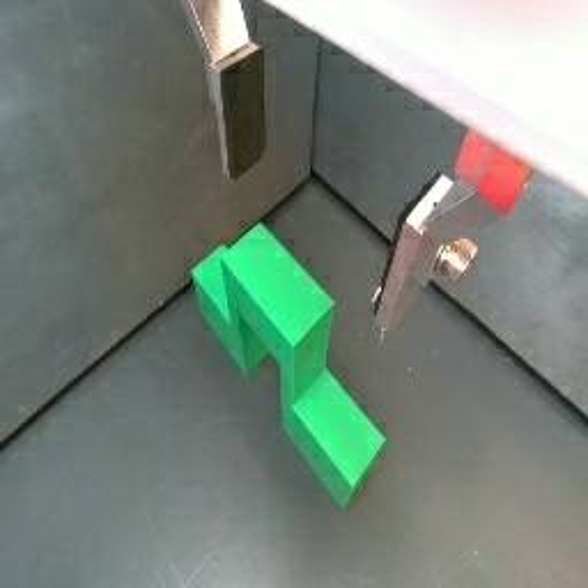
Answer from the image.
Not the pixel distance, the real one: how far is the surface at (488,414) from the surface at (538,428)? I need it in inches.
Straight line: 1.4 inches.
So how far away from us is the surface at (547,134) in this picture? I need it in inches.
I'd say 2.3 inches.
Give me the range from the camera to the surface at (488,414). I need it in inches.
It's 10.5 inches away.
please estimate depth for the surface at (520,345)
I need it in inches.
10.9 inches from the camera.
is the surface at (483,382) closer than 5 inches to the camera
nope
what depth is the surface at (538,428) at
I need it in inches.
Somewhere near 10.3 inches.
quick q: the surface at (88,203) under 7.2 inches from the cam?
nope
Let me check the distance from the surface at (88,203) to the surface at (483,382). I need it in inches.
Close to 12.5 inches.
